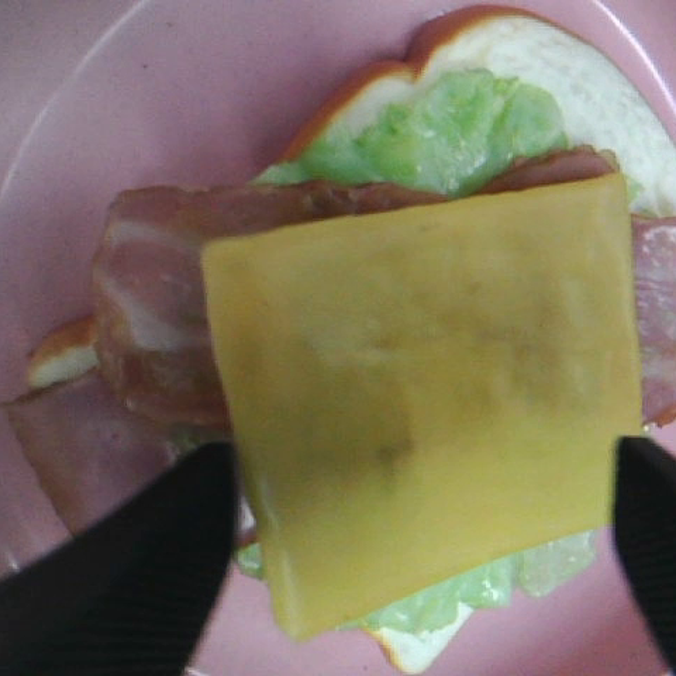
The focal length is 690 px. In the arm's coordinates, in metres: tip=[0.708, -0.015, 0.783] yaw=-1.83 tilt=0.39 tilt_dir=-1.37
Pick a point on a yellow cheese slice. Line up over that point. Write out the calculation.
Yellow cheese slice: at (426, 409)
Going straight down, the gripper lands at: (406, 471)
Offset right in the picture ≈ 0.004 m
Offset up in the picture ≈ 0.011 m
Picture right, in the arm's axes = (cos(yaw), sin(yaw)) = (cos(-1.83), sin(-1.83)) = (-0.256, -0.967)
Picture up, in the arm's axes = (-sin(yaw), cos(yaw)) = (0.967, -0.256)
Move = offset right × picture right + offset up × picture up = 0.004 × (-0.256, -0.967) + 0.011 × (0.967, -0.256) = (0.010, -0.007) m
Target = tip + move = (0.708, -0.015) + (0.010, -0.007) = (0.718, -0.022) m
Distance to move = √(0.010² + (-0.007)²) = 0.012 m
Already lined up (within 0.02 m)? 0.012 < 0.02, so yes
